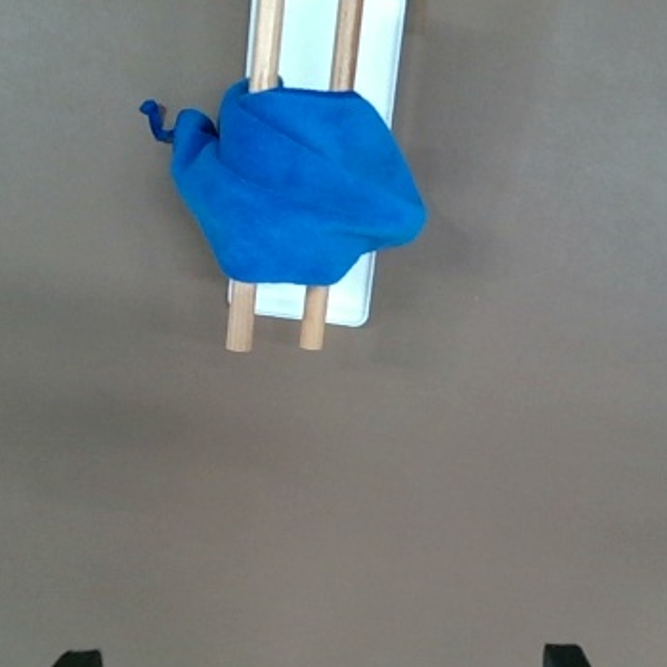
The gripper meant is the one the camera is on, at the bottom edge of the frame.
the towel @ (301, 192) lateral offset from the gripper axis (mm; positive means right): -31
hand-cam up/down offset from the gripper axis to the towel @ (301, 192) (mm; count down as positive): -145
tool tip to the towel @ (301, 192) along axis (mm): 261
